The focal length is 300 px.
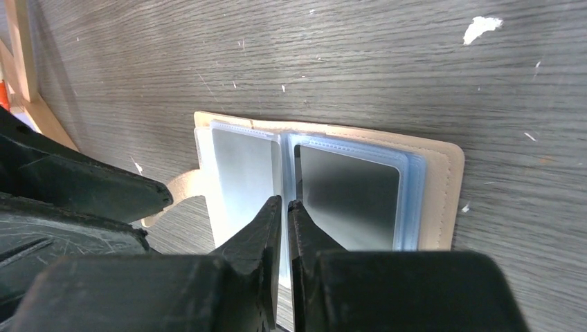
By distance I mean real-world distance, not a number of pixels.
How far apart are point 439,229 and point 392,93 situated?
0.179ft

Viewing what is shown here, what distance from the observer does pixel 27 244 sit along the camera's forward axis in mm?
116

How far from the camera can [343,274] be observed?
33 millimetres

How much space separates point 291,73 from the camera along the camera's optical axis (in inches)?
5.52

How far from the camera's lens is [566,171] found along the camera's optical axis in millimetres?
91

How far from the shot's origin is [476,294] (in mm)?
32

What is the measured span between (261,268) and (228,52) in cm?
12.8

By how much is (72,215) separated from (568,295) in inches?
7.23

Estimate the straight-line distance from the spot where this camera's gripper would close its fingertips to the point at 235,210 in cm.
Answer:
5.3

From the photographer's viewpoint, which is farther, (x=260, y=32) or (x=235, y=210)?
(x=235, y=210)

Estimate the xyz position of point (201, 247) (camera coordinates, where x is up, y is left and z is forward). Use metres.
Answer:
(-0.068, 0.077, 0.258)

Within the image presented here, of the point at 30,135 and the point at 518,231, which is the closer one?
the point at 518,231

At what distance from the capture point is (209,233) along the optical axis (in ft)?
0.787

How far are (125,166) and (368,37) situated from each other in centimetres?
27.3

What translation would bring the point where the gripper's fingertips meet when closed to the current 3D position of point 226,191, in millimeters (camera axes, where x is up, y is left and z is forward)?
(4, 38, 42)

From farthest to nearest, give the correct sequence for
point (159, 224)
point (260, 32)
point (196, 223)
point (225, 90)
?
point (159, 224) → point (196, 223) → point (225, 90) → point (260, 32)

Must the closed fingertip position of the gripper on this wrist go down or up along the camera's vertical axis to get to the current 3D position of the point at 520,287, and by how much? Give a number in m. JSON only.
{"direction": "down", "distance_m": 0.026}

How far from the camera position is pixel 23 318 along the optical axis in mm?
30

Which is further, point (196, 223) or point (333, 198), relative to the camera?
point (196, 223)

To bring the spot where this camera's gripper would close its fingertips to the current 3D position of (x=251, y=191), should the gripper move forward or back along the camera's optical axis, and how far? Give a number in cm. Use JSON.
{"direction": "forward", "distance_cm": 2.4}

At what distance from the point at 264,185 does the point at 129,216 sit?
74mm

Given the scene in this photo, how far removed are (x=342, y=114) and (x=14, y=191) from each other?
0.166 meters

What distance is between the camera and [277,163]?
15.2 cm

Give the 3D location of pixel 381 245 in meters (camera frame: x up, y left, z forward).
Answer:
(-0.032, -0.039, 0.127)

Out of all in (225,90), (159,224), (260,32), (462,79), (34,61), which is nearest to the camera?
(462,79)

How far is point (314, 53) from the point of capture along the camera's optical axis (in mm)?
129

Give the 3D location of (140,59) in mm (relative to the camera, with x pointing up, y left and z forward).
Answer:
(80, 108, 215)
